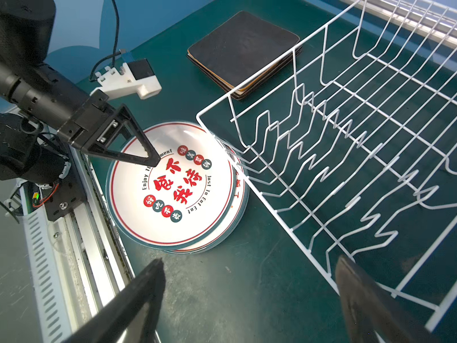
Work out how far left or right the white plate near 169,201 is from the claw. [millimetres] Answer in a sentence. I need to move sideways to line up with the white plate near 169,201, and the move is 120 mm left.
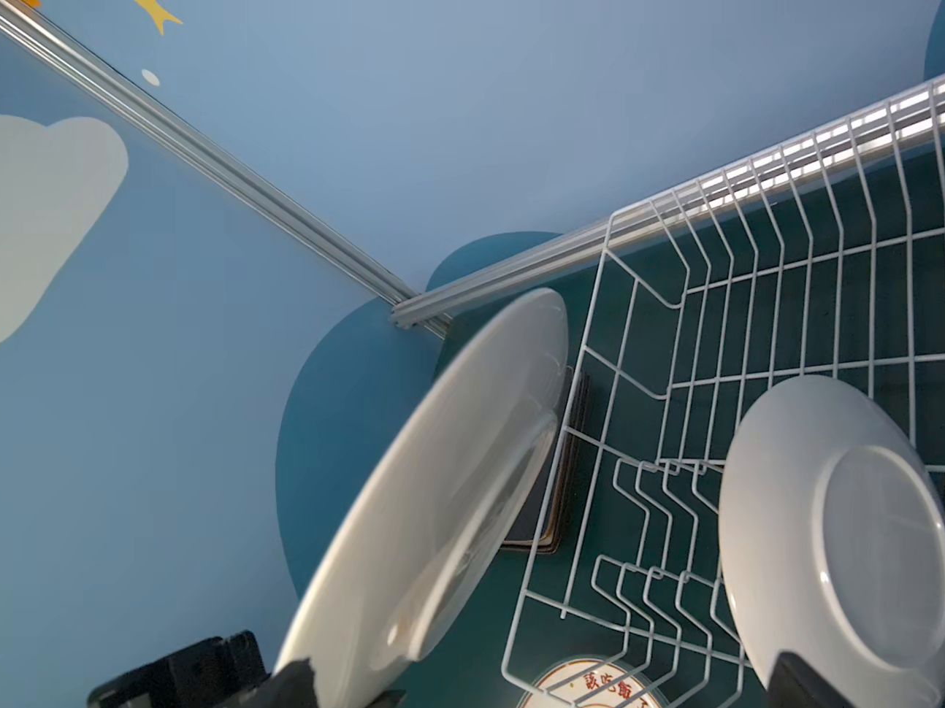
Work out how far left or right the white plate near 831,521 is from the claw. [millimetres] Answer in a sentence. I need to move sideways to line up with the white plate near 831,521, and the move is 156 mm right.
